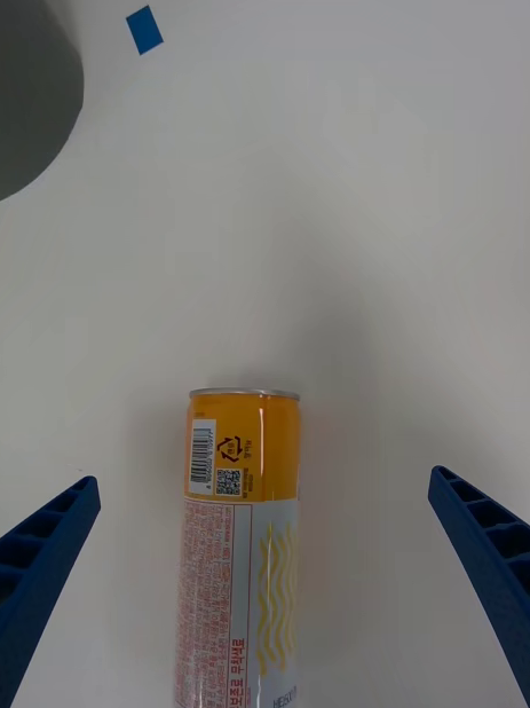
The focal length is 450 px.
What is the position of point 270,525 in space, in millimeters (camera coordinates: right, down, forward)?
(2, 69, 181)

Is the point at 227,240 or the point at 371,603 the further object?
the point at 227,240

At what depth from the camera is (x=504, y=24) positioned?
0.823 feet

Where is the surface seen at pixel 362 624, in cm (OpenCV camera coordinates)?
(4.5, 12.6, 20.6)

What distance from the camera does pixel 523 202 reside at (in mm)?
228

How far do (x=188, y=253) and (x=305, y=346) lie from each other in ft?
0.299

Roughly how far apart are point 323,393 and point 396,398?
0.119 feet

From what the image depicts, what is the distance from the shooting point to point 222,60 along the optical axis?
0.291 metres

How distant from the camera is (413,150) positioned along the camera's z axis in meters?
0.248

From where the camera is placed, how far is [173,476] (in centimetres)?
24.2

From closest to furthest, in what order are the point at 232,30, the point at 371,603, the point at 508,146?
1. the point at 371,603
2. the point at 508,146
3. the point at 232,30

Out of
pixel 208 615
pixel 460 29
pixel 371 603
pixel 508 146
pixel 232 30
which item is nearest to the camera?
pixel 208 615

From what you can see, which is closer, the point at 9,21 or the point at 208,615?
the point at 208,615

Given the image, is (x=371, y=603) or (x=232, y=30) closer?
(x=371, y=603)

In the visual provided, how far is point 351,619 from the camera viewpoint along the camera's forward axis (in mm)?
208

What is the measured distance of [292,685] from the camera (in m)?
0.179

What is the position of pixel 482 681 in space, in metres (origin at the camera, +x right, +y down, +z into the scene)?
(0.094, 0.141, 0.192)

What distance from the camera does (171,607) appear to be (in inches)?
8.96

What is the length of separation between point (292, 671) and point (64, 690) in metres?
0.136

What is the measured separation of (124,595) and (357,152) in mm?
274

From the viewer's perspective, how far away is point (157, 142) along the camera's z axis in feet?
0.950

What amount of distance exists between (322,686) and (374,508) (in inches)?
3.35

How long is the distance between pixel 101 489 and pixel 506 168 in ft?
0.911
